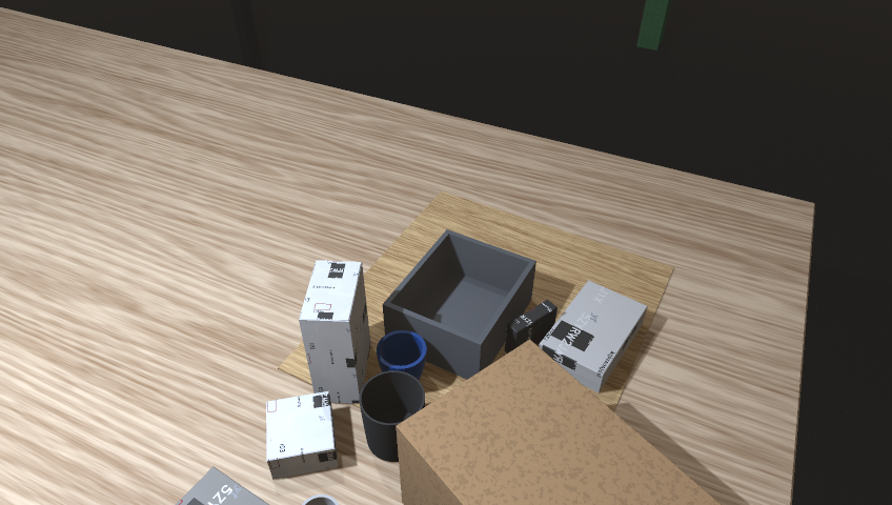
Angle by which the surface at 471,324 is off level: 0°
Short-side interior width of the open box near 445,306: 9 cm
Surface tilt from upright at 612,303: 90°
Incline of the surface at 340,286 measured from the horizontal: 0°
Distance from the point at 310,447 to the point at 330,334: 10 cm
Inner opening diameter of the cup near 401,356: 4 cm
